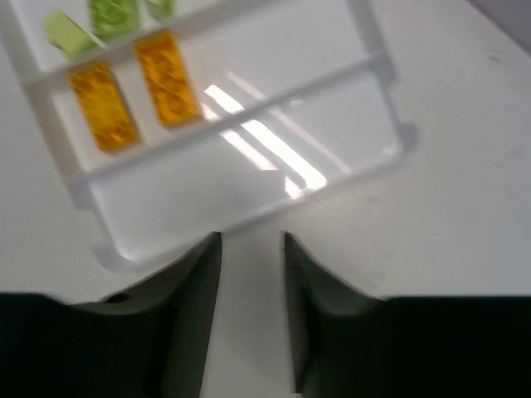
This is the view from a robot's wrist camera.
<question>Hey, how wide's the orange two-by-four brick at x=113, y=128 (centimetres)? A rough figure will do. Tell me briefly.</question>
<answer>The width of the orange two-by-four brick at x=113, y=128 is 3 centimetres.</answer>
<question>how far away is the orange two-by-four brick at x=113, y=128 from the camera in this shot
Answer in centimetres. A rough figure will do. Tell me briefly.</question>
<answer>The orange two-by-four brick at x=113, y=128 is at a depth of 26 centimetres.</answer>
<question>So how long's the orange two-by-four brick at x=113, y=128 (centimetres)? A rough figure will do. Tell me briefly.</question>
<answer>Lengthwise, the orange two-by-four brick at x=113, y=128 comes in at around 7 centimetres.</answer>
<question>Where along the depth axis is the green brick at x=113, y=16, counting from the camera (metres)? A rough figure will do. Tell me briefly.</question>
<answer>The estimated depth of the green brick at x=113, y=16 from the camera is 0.25 metres.</answer>
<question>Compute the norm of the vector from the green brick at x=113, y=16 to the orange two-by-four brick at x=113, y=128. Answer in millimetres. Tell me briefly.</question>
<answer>From the green brick at x=113, y=16 to the orange two-by-four brick at x=113, y=128 it is 85 millimetres.</answer>
